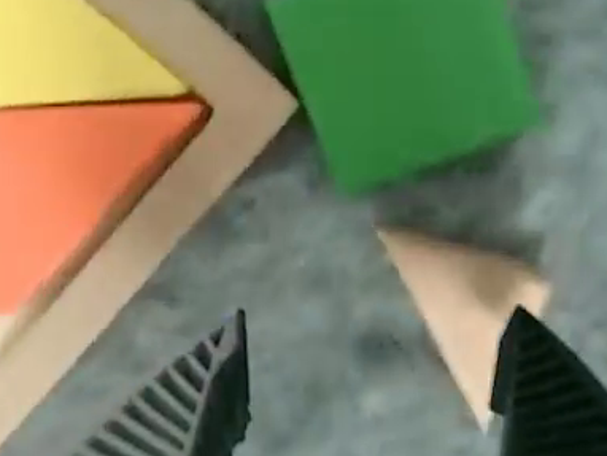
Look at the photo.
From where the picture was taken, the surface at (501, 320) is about 13.5 cm away.
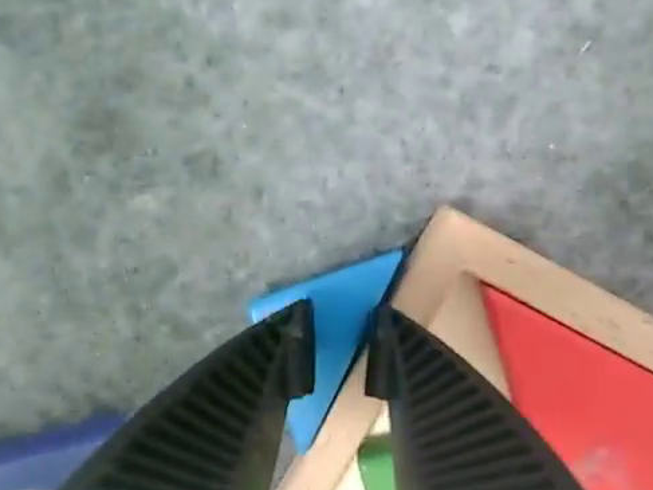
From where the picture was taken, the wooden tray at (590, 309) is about 12.2 cm away.
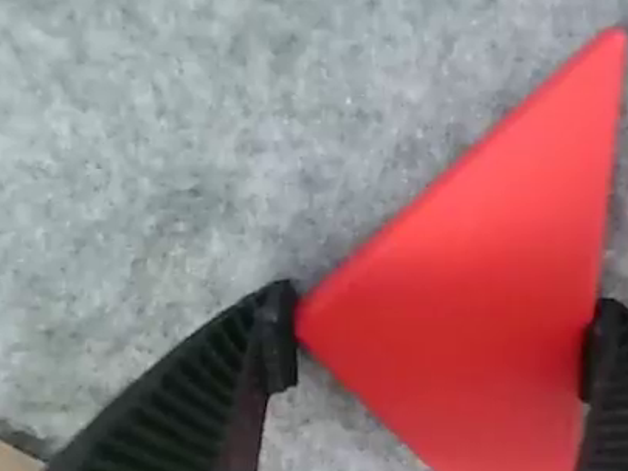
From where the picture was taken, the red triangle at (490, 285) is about 11.4 cm away.
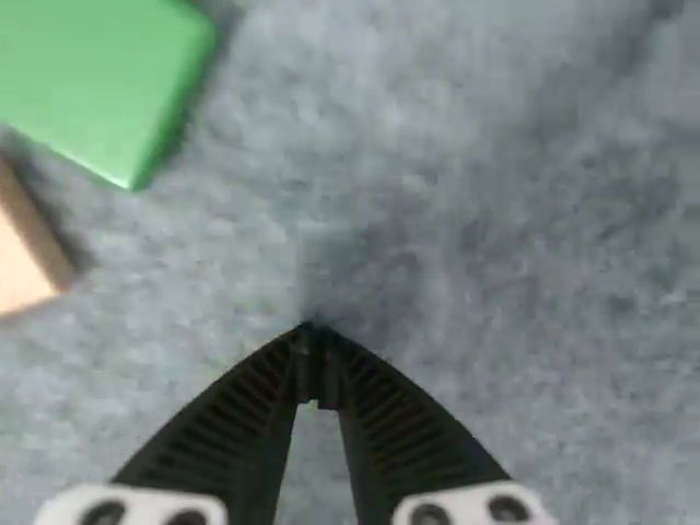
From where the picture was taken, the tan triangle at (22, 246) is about 11.4 cm away.
